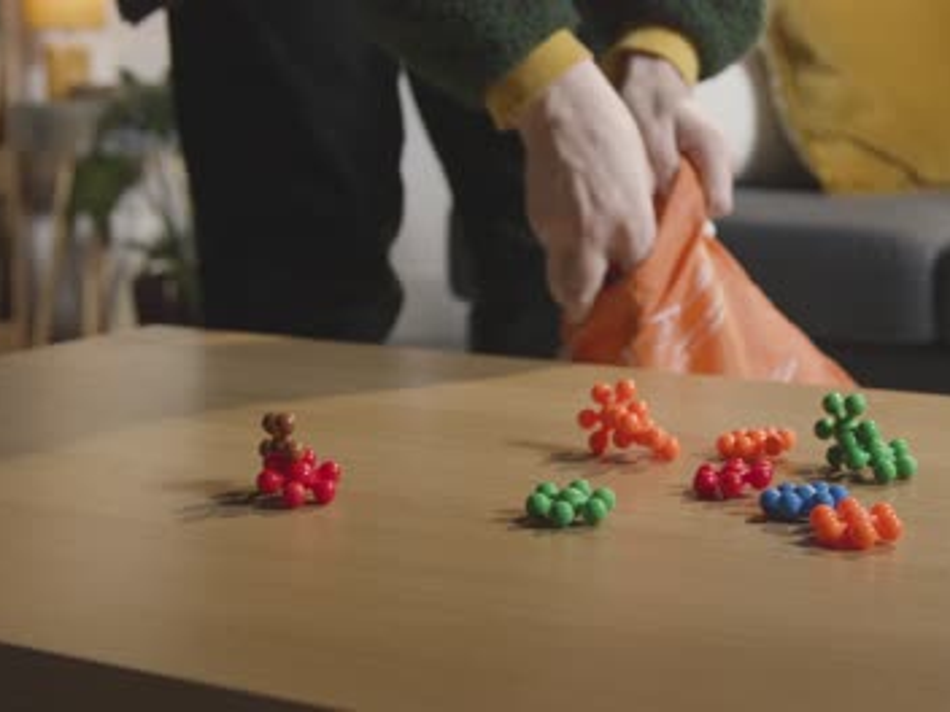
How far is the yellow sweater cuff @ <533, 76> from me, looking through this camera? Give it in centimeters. 201.4 cm.
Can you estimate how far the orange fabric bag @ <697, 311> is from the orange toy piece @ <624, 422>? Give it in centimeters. 31.0 cm.
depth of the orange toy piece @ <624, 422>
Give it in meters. 1.762 m.
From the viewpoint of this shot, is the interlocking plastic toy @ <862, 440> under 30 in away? No.
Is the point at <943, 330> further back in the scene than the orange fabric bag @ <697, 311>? Yes.
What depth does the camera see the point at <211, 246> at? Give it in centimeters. 255.4 cm.
